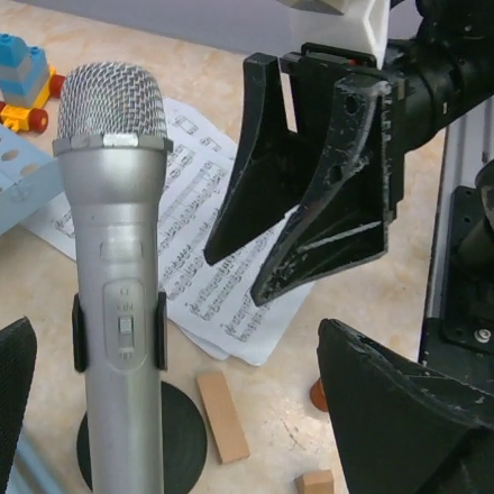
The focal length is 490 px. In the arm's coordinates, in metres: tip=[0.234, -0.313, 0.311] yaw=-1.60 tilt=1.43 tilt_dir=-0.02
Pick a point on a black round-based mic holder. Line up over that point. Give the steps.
Black round-based mic holder: at (183, 423)
Spot straight below the gripper: (185, 483)
Gap right in the picture ~ -0.001 m
Gap up in the picture ~ 0.046 m
Picture right, in the arm's axes = (cos(yaw), sin(yaw)) = (cos(-1.60), sin(-1.60)) = (-0.029, -1.000)
Picture up, in the arm's axes = (-sin(yaw), cos(yaw)) = (1.000, -0.029)
Move = gap right * picture right + gap up * picture up = -0.001 * (-0.029, -1.000) + 0.046 * (1.000, -0.029) = (0.046, 0.000) m
Target = tip + move = (0.234, -0.313) + (0.046, 0.000) = (0.280, -0.313) m
Length of the move = sqrt(0.046**2 + 0.000**2) = 0.046 m
Lined up before the move (within 0.02 m)? 0.046 >= 0.02, so no
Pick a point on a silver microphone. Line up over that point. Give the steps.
Silver microphone: at (113, 145)
Spot straight below the gripper: (185, 483)
Gap right in the picture ~ -0.023 m
Gap up in the picture ~ 0.071 m
Picture right, in the arm's axes = (cos(yaw), sin(yaw)) = (cos(-1.60), sin(-1.60)) = (-0.029, -1.000)
Picture up, in the arm's axes = (-sin(yaw), cos(yaw)) = (1.000, -0.029)
Move = gap right * picture right + gap up * picture up = -0.023 * (-0.029, -1.000) + 0.071 * (1.000, -0.029) = (0.072, 0.021) m
Target = tip + move = (0.234, -0.313) + (0.072, 0.021) = (0.306, -0.292) m
Length of the move = sqrt(0.072**2 + 0.021**2) = 0.075 m
Lined up before the move (within 0.02 m)? 0.075 >= 0.02, so no
